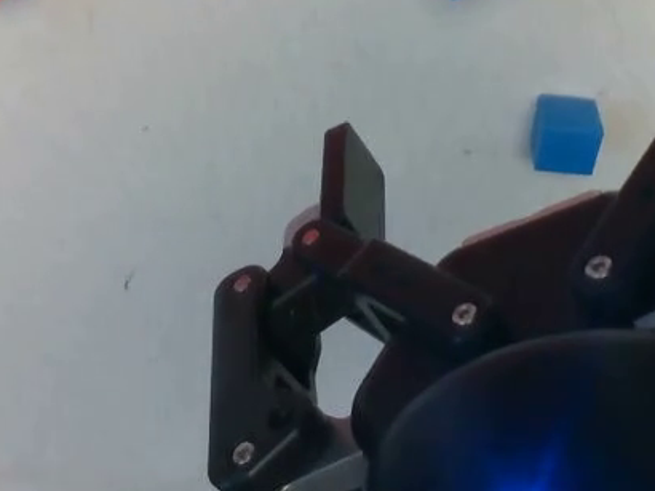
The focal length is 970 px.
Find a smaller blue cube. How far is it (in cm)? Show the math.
Pixel: (569, 123)
Edge pixels: (563, 171), (571, 98)
Apparent size = √((571 - 563)² + (171 - 98)²) = 73 px
True size ≈ 3.8 cm
Depth = focal length · true size / apparent size = 970 · 3.8 / 73 = 50.5 cm
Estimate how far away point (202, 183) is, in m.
0.547
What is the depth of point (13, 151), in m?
0.541
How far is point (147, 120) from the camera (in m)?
0.524
